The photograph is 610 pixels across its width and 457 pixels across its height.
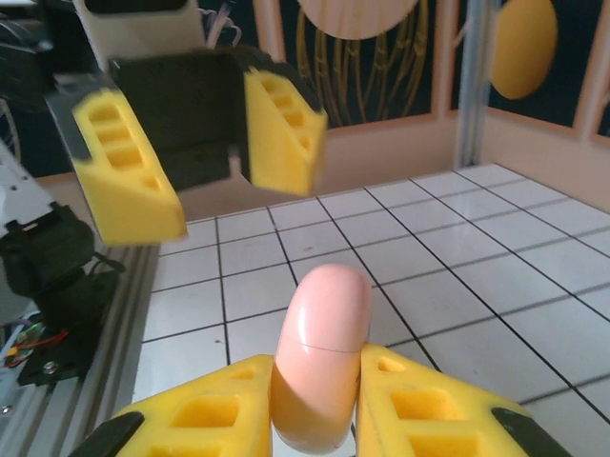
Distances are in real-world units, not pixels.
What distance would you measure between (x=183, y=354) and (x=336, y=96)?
0.564 metres

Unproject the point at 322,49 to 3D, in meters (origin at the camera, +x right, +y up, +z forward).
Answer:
(0.034, 0.346, 0.707)

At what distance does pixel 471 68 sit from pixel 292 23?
38.2cm

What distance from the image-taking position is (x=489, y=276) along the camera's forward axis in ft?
1.580

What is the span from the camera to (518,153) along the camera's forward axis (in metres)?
0.741

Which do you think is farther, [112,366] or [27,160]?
[27,160]

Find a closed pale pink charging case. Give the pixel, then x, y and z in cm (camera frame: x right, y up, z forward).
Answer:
(324, 347), at (0.4, -2.5, 8.2)

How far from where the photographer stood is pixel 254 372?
3.09 inches

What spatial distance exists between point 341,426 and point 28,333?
51.1 centimetres

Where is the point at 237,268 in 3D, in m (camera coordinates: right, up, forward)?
(-0.099, -0.054, 0.557)

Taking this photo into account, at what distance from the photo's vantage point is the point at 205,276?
549mm

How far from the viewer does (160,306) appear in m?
0.499

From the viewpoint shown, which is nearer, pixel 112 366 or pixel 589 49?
pixel 112 366

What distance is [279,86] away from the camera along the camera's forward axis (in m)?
0.167

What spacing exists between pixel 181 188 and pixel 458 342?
32.9cm

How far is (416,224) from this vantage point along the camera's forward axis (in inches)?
24.35

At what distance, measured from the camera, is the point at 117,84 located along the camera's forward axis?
0.535ft

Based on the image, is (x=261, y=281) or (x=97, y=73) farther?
(x=261, y=281)
